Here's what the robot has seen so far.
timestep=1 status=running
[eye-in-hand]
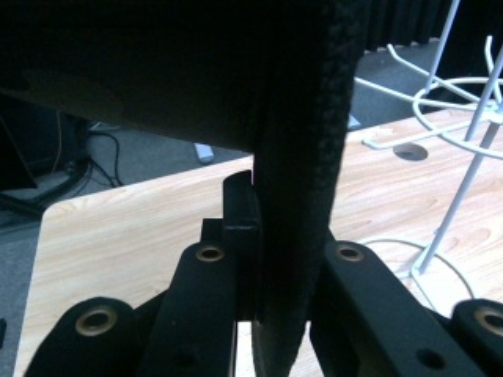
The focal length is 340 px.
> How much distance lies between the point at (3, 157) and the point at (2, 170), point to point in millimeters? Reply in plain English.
The vector from the point at (3, 157) to the point at (2, 170) has a length of 56 mm.
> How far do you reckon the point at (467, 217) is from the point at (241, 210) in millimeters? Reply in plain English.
The point at (467, 217) and the point at (241, 210) sit about 435 mm from each other.
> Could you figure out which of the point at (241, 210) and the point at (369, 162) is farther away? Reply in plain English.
Measured from the camera, the farther of the point at (241, 210) and the point at (369, 162) is the point at (369, 162).
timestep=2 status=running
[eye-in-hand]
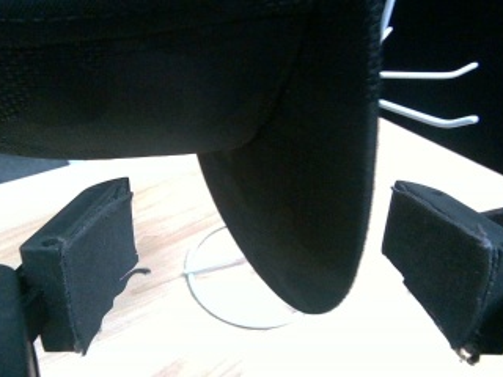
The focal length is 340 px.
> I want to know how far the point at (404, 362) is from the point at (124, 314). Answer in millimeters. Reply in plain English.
Measured in 3D, the distance from the point at (404, 362) to the point at (124, 314) is 239 mm.
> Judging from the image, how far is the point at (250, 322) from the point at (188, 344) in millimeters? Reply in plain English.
Measured in 3D, the distance from the point at (250, 322) to the point at (188, 344) is 57 mm.
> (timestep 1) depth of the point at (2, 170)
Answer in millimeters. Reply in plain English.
From the lens, the point at (2, 170) is about 1151 mm away.
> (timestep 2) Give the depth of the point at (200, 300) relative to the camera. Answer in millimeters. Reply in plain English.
The camera sees the point at (200, 300) at a depth of 311 mm.
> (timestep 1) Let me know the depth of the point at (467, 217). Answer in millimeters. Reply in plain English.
Judging by eye, the point at (467, 217) is 431 mm from the camera.
